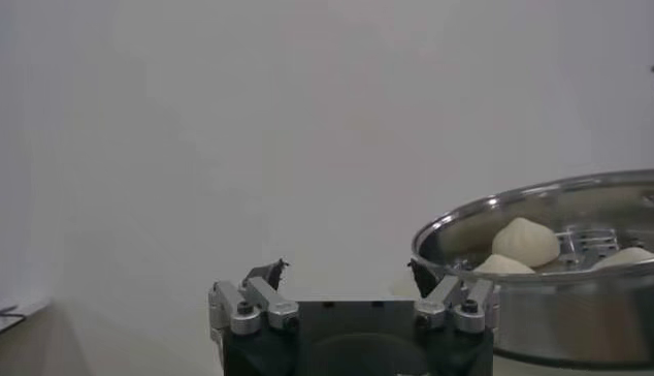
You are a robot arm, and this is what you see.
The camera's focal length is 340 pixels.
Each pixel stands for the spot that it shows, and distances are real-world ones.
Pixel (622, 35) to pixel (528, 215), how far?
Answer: approx. 18.3 in
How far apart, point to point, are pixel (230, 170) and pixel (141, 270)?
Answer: approx. 9.8 in
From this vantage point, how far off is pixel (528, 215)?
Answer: approx. 18.0 in
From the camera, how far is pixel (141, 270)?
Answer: approx. 24.6 in
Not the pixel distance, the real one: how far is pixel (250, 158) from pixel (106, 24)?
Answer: approx. 12.7 in
